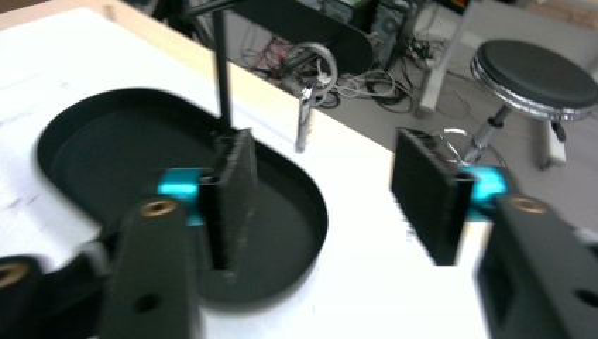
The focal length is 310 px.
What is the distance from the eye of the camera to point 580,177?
56.47 inches

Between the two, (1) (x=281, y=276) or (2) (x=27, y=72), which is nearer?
(1) (x=281, y=276)

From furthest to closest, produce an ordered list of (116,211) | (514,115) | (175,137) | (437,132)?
(514,115) > (437,132) > (175,137) > (116,211)

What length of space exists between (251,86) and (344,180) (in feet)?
0.63

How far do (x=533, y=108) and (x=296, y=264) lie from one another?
2.684 feet

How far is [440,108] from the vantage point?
1634 millimetres

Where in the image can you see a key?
[308,106]

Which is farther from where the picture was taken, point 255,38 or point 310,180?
point 255,38

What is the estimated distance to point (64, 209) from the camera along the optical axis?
27.4cm

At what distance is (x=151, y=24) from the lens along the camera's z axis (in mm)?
491

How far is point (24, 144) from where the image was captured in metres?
0.31

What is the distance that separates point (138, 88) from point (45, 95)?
11.7 cm

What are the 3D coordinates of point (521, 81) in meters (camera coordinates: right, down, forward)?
(0.560, -0.221, 0.765)

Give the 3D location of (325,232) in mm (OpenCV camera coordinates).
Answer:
(23, 55, 265)

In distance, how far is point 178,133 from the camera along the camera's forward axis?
0.34 metres

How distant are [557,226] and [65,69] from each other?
50.8cm

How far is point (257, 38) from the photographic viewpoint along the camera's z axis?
68.96 inches

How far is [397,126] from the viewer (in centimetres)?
149.4
